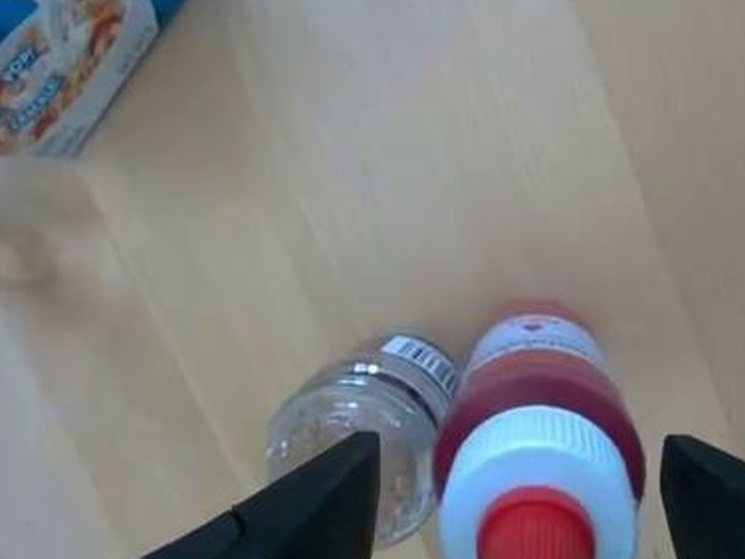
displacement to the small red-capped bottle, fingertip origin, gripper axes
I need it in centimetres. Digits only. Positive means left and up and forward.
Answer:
0, 1, -2
